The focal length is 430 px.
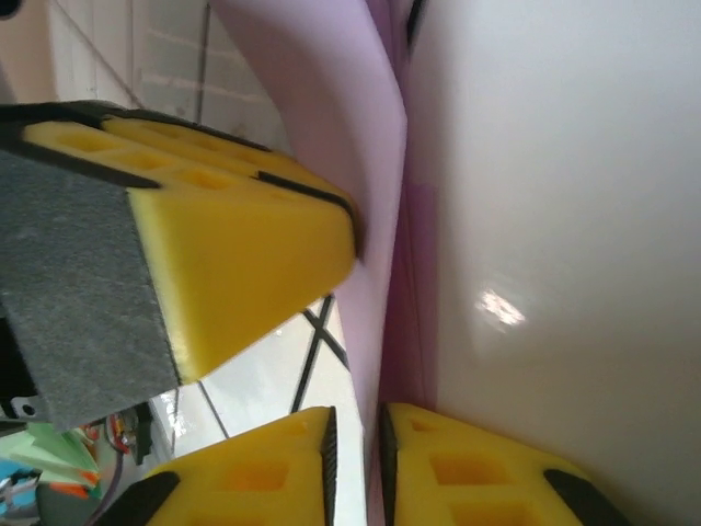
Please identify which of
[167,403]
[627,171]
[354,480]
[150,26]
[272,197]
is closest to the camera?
[627,171]

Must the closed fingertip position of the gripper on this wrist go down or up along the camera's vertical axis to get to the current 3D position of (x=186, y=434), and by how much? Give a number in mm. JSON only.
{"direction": "down", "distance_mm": 63}

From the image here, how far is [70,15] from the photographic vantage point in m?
0.35

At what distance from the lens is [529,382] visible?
0.07 metres

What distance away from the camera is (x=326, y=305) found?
0.12m

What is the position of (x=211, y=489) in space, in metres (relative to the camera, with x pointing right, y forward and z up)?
(-0.020, 0.062, -0.032)

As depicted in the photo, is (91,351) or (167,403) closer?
(91,351)

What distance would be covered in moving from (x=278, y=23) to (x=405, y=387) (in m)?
0.09

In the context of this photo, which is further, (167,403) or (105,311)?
(167,403)

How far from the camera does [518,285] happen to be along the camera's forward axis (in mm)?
72

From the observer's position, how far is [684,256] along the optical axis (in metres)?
0.05

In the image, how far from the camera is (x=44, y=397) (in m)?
0.08

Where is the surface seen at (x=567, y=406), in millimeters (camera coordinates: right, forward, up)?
(35, 68, -22)

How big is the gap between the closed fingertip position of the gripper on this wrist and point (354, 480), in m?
0.04

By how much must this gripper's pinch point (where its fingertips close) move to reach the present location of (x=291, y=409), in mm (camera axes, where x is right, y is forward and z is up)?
(-21, 50, -12)

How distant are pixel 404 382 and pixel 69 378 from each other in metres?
0.07

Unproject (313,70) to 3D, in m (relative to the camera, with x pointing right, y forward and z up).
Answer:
(-0.008, 0.101, 0.046)

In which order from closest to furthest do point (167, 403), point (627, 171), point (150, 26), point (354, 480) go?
point (627, 171) < point (354, 480) < point (150, 26) < point (167, 403)

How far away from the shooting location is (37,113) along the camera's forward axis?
95 millimetres

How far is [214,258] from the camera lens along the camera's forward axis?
70 mm

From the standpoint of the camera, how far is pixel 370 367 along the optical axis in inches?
3.83

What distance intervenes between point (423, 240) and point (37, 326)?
0.07 meters

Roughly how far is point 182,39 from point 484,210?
154mm

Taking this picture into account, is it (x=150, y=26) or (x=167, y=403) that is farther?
(x=167, y=403)

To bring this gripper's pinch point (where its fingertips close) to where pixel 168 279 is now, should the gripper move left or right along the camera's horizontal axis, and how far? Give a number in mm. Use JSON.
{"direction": "left", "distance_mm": 31}

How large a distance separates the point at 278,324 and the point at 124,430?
34.2 centimetres

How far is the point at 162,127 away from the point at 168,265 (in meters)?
0.06
